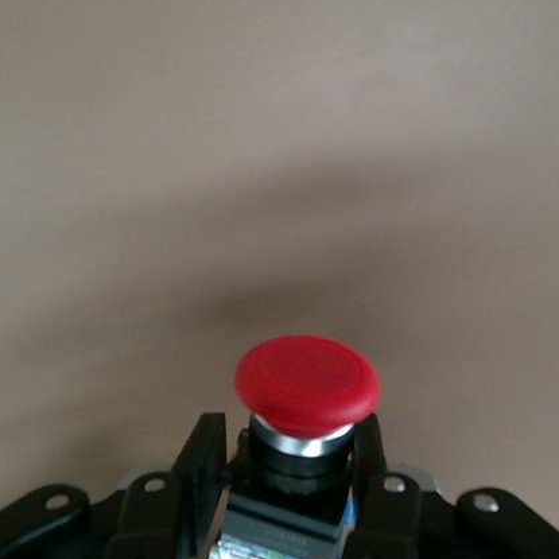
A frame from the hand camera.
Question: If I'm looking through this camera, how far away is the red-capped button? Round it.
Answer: That's 14 centimeters.

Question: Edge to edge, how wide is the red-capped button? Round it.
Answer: 4 centimeters wide.

